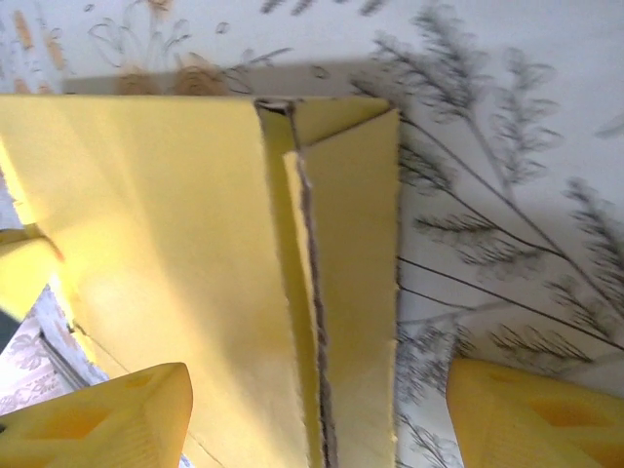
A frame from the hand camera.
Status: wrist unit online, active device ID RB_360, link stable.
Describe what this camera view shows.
A yellow cardboard box with rough edges and an open seam lies on a pale surface printed with dark leafy sprigs. Yellow-orange gripper fingers show at the two lower corners. More patterned material and some unclear objects are visible at the left edge.
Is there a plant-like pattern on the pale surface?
Yes, there is.
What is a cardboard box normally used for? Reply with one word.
Storage
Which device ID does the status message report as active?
The active device ID is RB_360.
Please determine how far apart the box seen at (146,214) and pixel (556,242) are. In centimeters, please. No need to be exact. Format: JSON
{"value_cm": 11}
